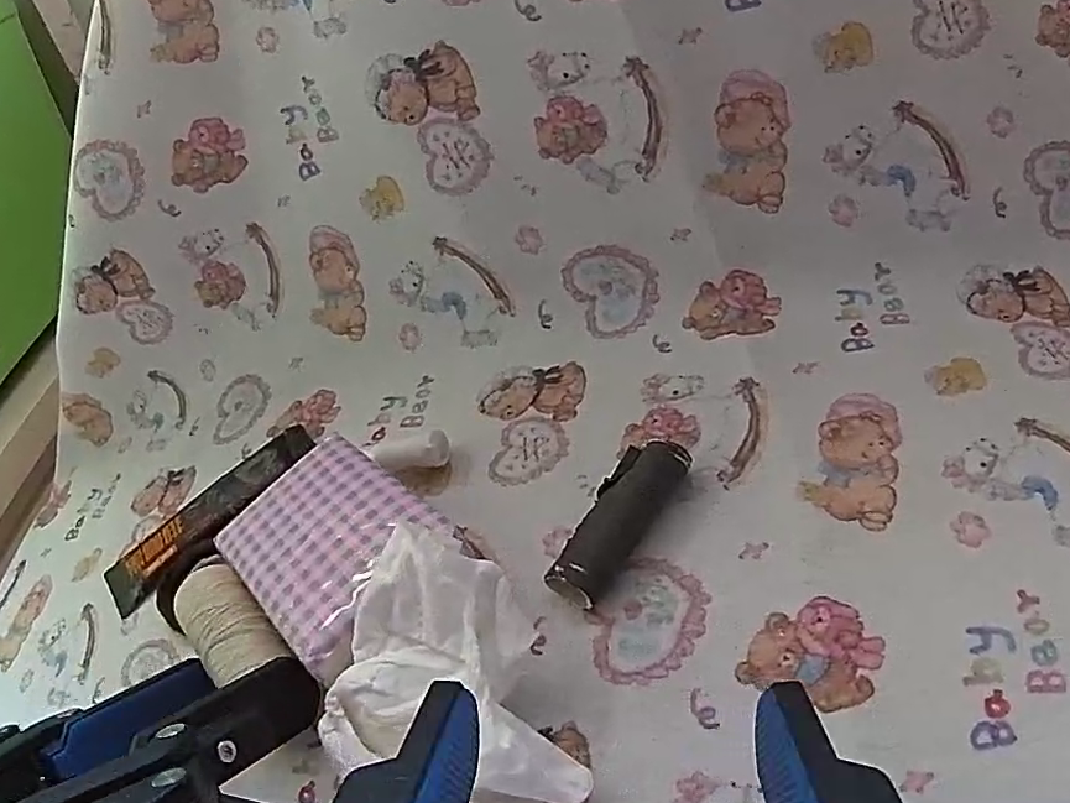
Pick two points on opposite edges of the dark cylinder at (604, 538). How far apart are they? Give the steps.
Actual size ≈ 5.0 cm
Edges: (564, 596), (673, 443)
Size in pixels = √((673 − 564)² + (596 − 443)²) = 188 px
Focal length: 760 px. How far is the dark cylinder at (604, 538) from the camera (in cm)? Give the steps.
Depth = focal length × actual size ÷ size in pixels = 760 × 5.0 ÷ 188 = 20.2 cm
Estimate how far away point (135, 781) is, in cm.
11.3
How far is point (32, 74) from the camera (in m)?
0.332
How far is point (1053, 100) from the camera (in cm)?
18.9
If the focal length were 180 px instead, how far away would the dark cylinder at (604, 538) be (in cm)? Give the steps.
Depth = focal length × actual size ÷ size in pixels = 180 × 5.0 ÷ 188 = 4.8 cm
